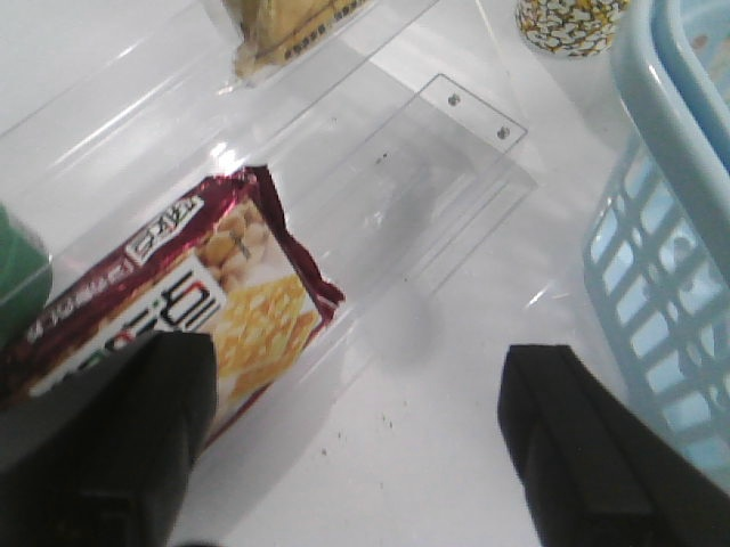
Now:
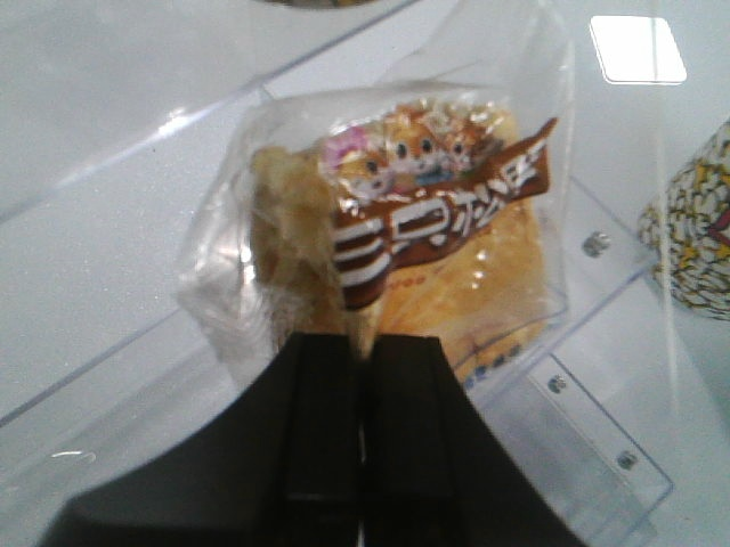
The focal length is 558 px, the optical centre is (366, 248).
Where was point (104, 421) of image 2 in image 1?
[168, 173]
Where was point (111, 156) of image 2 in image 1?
[143, 31]
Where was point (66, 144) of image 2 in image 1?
[113, 28]
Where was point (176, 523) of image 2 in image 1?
on the gripper
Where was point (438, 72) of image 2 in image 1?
out of view
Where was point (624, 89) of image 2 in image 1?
out of view
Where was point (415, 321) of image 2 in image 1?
out of view
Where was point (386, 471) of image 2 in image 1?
on the gripper
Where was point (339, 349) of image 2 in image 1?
on the gripper
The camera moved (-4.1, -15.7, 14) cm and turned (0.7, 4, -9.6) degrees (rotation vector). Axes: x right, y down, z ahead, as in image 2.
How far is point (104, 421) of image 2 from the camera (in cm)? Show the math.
Same point in image 1: (168, 173)
Lens distortion: small
With the camera's turn undone = (168, 173) rotated by (-0.7, -4, 9.6) degrees = (139, 142)
Parallax in y = 142 - 421 = -279 px
Pixels from centre = 142 - 248 = -106 px
Depth = (focal length * move down - pixels from centre * move ahead) / parallax = (558 * (-15.7) - (-106) * 14) / (-279) = (-8760.6 - (-1484)) / (-279) = -7276.6 / (-279) = 26.1 cm
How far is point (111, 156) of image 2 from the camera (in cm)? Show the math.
Same point in image 1: (143, 31)
Lens distortion: small
With the camera's turn undone = (143, 31) rotated by (-0.7, -4, 9.6) degrees = (138, -5)
Parallax in y = -5 - 156 = -161 px
Pixels from centre = -5 - 248 = -253 px
Depth = (focal length * move down - pixels from centre * move ahead) / parallax = (558 * (-15.7) - (-253) * 14) / (-161) = (-8760.6 - (-3542)) / (-161) = -5218.6 / (-161) = 32.4 cm
